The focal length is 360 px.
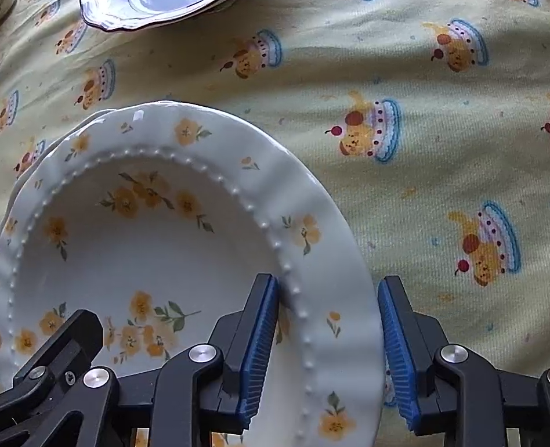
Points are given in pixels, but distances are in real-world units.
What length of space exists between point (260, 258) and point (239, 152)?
0.040 m

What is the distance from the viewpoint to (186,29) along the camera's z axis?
8.21 inches

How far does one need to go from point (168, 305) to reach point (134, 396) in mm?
82

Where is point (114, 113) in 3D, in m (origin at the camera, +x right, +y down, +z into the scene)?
(-0.074, -0.047, 0.145)

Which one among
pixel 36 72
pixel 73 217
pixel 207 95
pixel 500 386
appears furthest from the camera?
pixel 36 72

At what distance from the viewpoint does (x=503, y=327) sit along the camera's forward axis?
13.5 cm

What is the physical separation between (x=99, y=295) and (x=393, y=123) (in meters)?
0.168

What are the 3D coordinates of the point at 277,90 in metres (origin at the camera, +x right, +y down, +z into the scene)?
(0.000, -0.070, 0.182)

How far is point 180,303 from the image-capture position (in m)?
0.152

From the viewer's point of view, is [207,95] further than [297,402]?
Yes

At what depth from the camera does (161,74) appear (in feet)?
0.667

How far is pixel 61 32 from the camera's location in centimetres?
24.6

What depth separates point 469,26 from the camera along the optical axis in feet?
0.535

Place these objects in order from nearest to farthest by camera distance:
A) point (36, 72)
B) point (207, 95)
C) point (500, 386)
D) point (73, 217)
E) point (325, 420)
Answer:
point (500, 386)
point (325, 420)
point (73, 217)
point (207, 95)
point (36, 72)

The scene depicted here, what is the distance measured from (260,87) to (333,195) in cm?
7.2

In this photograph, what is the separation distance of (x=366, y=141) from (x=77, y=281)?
0.160 meters

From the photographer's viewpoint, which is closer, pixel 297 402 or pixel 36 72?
pixel 297 402

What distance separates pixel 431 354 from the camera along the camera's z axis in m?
0.077

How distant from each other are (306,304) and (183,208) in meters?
0.070

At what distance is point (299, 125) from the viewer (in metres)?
0.176

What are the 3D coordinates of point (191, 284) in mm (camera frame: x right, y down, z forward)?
(-36, 26, 152)

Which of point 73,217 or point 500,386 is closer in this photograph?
point 500,386

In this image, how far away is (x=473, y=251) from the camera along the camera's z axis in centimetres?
14.7
